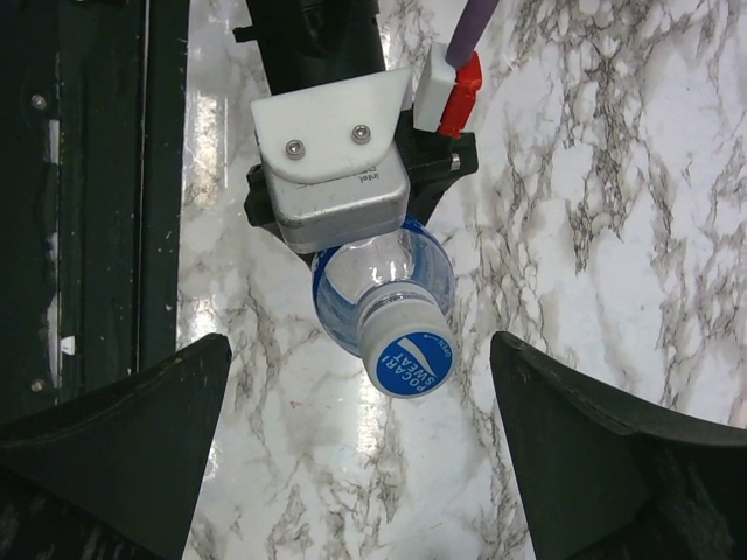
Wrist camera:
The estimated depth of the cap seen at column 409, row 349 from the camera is 0.138m.
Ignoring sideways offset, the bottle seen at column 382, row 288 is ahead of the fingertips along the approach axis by 0.018m.
